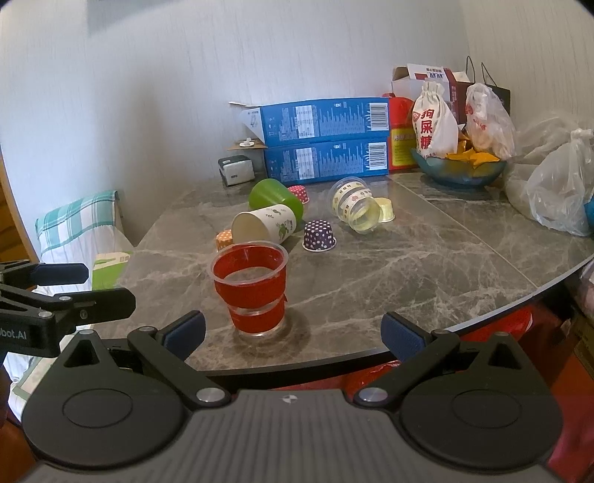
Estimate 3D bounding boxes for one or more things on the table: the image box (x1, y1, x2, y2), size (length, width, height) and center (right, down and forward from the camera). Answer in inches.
1. clear plastic cup: [228, 295, 286, 338], [2.1, 0.4, 1.5], [-1.3, 3.0, 10.0] in

